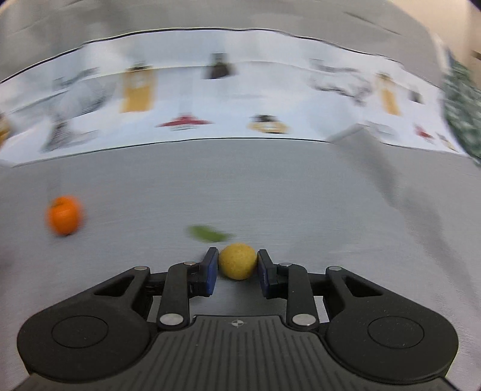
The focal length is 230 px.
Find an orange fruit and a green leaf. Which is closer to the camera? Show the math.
Orange fruit: at (65, 215), depth ≈ 16.6 cm
Green leaf: at (207, 235), depth ≈ 18.6 cm
Compare the depths: 16.6 < 18.6
Closer: orange fruit
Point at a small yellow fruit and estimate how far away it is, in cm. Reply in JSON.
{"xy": [237, 261], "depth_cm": 13.6}
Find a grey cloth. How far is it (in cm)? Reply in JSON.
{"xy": [271, 192], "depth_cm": 23.3}
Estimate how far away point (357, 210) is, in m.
0.217
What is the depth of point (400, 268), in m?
0.161
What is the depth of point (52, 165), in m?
0.256
